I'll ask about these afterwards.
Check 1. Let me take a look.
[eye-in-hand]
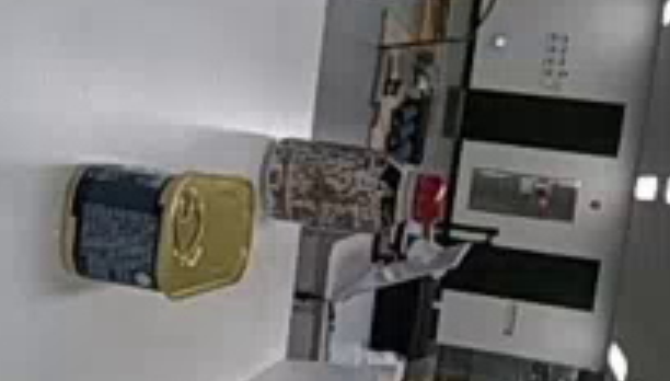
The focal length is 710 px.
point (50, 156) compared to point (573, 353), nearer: point (50, 156)
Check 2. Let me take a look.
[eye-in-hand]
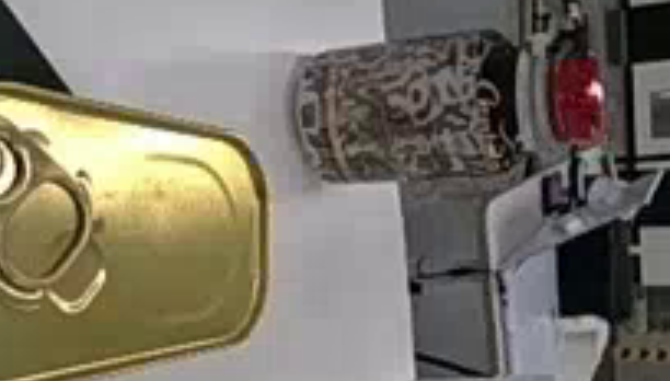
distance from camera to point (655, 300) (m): 8.2
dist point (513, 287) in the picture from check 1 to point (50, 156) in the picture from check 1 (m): 8.7
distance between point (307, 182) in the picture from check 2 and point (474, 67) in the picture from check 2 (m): 0.1
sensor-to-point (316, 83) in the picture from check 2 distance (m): 0.3
